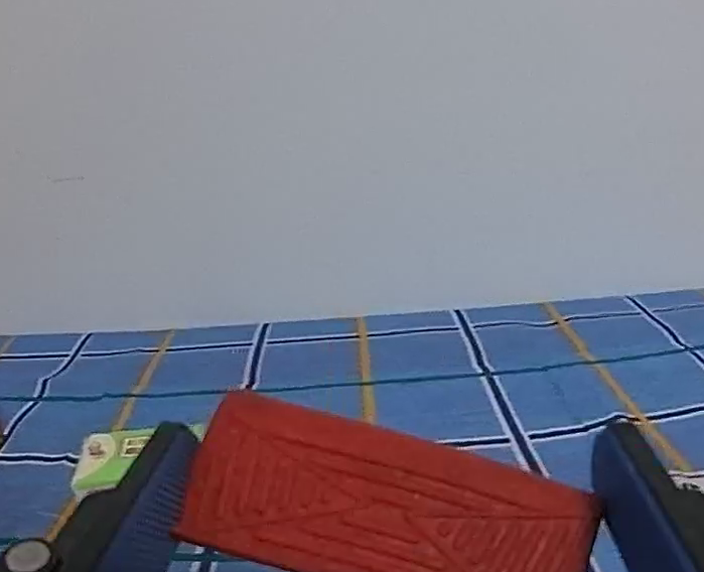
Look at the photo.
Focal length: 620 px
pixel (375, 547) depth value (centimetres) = 9.2
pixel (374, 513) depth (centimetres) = 9.6
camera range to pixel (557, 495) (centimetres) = 9.7
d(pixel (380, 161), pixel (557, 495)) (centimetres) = 39.0
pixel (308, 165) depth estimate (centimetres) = 46.6
